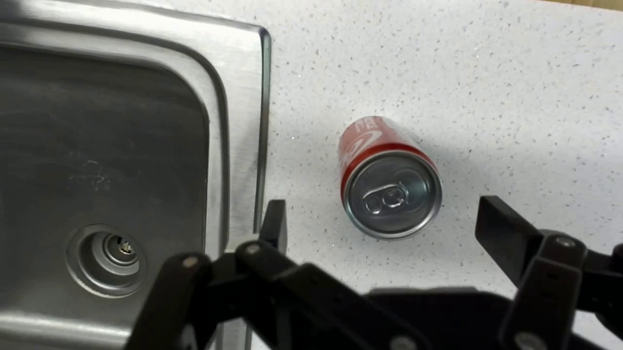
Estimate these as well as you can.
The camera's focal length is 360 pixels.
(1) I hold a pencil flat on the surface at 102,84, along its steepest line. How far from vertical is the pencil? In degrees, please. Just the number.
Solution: 83
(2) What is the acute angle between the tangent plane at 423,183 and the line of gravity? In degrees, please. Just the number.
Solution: 88
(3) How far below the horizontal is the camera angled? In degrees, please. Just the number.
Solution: 70
